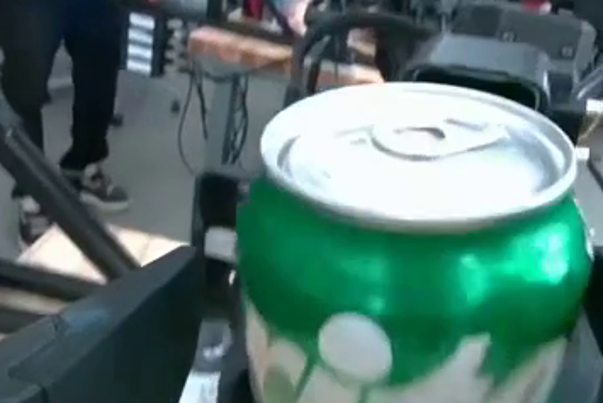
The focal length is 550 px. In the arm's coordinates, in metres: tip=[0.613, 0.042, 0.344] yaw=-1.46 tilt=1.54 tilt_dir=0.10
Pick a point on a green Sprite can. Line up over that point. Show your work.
Green Sprite can: pixel (410, 305)
Where the gripper would land: (408, 274)
Gap right in the picture ≈ -0.005 m
Gap up in the picture ≈ -0.028 m
Picture right, in the arm's axes = (cos(yaw), sin(yaw)) = (cos(-1.46), sin(-1.46)) = (0.111, -0.994)
Picture up, in the arm's axes = (-sin(yaw), cos(yaw)) = (0.994, 0.111)
Move = gap right · picture right + gap up · picture up = -0.005 · (0.111, -0.994) + (-0.028) · (0.994, 0.111) = (-0.028, 0.002) m
Goal = tip + move = (0.613, 0.042) + (-0.028, 0.002) = (0.585, 0.044) m
Distance to move = √((-0.028)² + 0.002²) = 0.028 m
Lined up before the move (within 0.02 m)? 0.028 ≥ 0.02, so no
